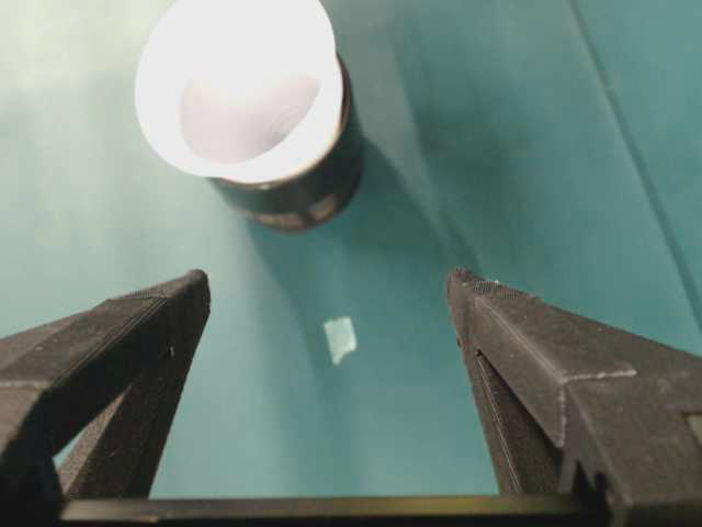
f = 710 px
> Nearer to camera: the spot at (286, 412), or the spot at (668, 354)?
The spot at (668, 354)
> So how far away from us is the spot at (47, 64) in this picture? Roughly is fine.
37 centimetres
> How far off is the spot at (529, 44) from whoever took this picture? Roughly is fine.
34 centimetres
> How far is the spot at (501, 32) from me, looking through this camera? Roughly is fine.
34 centimetres
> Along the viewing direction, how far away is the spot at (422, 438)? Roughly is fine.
31 centimetres
